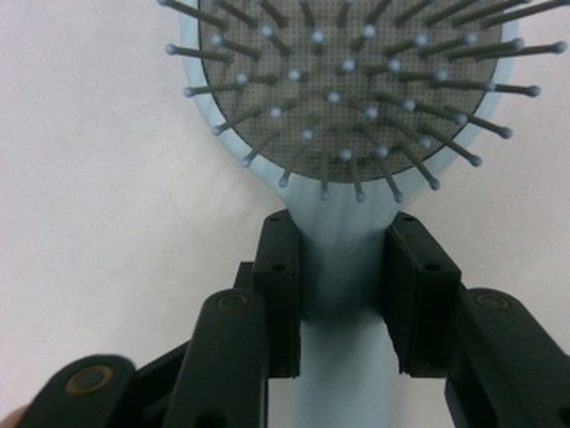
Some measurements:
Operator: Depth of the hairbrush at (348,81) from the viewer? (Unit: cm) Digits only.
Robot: 7.0
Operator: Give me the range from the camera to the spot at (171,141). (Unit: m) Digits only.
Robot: 0.105
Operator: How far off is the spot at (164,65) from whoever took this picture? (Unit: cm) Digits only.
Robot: 10.2
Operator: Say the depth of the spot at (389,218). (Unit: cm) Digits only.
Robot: 8.0
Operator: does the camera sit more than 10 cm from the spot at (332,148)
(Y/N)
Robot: N.
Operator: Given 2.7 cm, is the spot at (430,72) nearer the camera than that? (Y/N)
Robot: N.
